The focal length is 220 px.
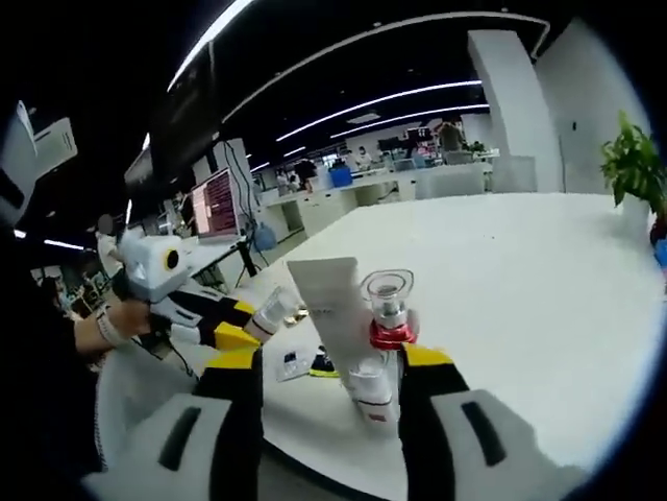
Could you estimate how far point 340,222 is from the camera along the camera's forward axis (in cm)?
104.7

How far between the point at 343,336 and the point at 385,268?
355mm

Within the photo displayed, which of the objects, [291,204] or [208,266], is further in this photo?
[291,204]

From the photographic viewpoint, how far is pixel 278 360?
0.317 metres

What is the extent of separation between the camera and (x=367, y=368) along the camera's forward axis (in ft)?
0.437

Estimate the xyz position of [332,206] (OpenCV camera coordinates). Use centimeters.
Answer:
(2.1, -57.3, 281.8)

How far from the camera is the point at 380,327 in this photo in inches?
5.98

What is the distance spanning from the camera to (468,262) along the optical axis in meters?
0.413

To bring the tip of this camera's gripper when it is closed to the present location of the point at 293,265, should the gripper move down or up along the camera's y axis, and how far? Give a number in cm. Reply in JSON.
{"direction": "up", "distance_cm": 4.3}

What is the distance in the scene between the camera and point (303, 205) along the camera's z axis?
311.3 centimetres

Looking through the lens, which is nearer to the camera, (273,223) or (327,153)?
(273,223)

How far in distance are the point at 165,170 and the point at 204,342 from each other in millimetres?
809

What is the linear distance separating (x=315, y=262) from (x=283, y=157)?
5454mm

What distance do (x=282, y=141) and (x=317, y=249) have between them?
503.2 centimetres

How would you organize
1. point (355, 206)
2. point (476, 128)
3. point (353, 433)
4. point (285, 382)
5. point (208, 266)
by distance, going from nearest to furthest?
point (353, 433)
point (285, 382)
point (208, 266)
point (355, 206)
point (476, 128)

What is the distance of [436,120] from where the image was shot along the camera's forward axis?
4.037m

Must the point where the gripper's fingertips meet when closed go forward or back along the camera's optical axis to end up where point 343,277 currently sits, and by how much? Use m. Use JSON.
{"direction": "forward", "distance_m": 0.028}

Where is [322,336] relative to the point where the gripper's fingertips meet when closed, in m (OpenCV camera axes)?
(-0.019, 0.022, 0.057)

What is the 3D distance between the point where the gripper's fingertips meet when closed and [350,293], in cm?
3.8

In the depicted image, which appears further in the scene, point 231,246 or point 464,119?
point 464,119

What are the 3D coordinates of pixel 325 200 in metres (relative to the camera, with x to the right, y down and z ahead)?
(-0.075, -0.652, 2.856)

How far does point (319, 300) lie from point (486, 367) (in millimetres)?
224

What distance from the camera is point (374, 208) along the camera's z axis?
115.8 centimetres

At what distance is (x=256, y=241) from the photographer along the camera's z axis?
11.775 feet

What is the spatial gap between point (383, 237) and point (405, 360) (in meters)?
0.638

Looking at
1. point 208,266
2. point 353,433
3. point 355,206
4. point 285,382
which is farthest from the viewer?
point 355,206

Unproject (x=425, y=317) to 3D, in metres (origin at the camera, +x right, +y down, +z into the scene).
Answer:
(0.150, 0.108, 0.315)
